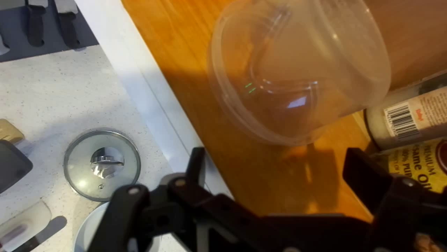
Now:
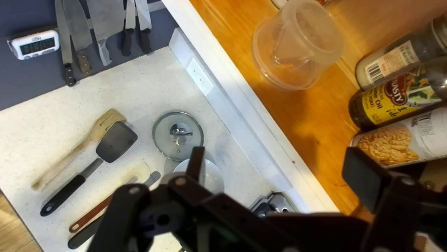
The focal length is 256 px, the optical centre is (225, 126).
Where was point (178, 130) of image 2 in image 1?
[104, 158]
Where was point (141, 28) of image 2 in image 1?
[60, 9]
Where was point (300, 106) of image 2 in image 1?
[292, 176]
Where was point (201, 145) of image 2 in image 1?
[136, 178]
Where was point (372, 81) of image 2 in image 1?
[396, 134]
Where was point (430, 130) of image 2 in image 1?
out of view
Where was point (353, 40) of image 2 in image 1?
hidden
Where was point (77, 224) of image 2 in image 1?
out of view
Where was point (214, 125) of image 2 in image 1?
[158, 151]
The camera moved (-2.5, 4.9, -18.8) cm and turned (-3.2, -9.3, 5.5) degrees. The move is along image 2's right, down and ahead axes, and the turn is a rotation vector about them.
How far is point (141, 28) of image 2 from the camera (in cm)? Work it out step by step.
Same point in image 1: (60, 9)
Lens distortion: small
With the camera's turn undone = (60, 9) rotated by (3.2, 9.3, -5.5) degrees = (100, 16)
Parallax in x = 100 - 141 = -41 px
Pixels from centre = 100 - 225 = -125 px
Depth = (focal length * move right - pixels from centre * move ahead) / parallax = (256 * (-2.5) - (-125) * (-18.8)) / (-41) = (-640 - 2350) / (-41) = -2990 / (-41) = 72.9 cm
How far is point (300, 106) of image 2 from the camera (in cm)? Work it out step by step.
Same point in image 1: (292, 176)
Lens distortion: small
With the camera's turn undone = (292, 176) rotated by (3.2, 9.3, -5.5) degrees = (342, 155)
Parallax in y = 155 - 106 = 49 px
Pixels from centre = 155 - 126 = 29 px
Depth = (focal length * move down - pixels from centre * move ahead) / parallax = (256 * 4.9 - 29 * (-18.8)) / 49 = (1254.4 - (-545.2)) / 49 = 1799.6 / 49 = 36.7 cm
